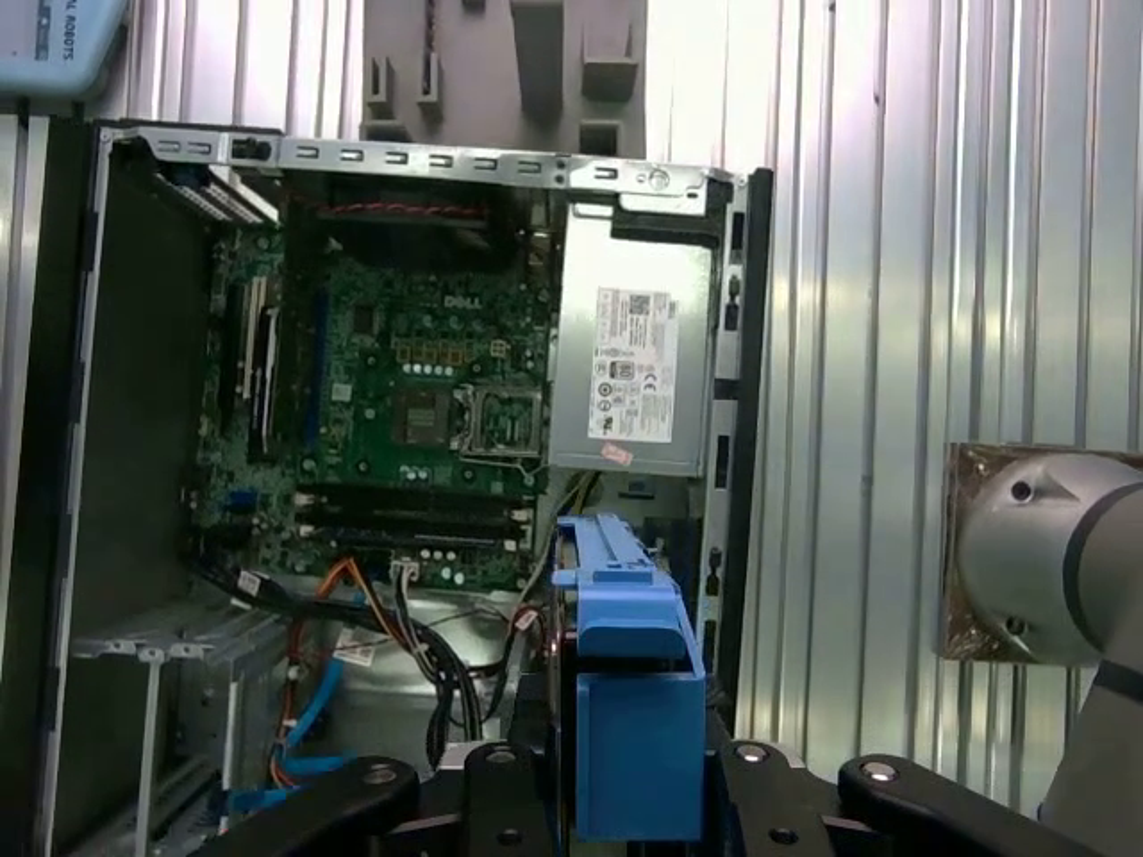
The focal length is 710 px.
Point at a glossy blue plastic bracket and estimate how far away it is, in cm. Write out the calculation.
Location: (640, 718)
Opposite edges: (577, 683), (702, 672)
Apparent size = sqrt((702 - 577)^2 + (683 - 672)^2) = 125 px
True size ≈ 2.1 cm
Distance = focal length * true size / apparent size = 710 * 2.1 / 125 = 11.9 cm
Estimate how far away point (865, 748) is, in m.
0.519
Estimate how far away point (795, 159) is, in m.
0.528
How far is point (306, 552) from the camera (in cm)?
49.4
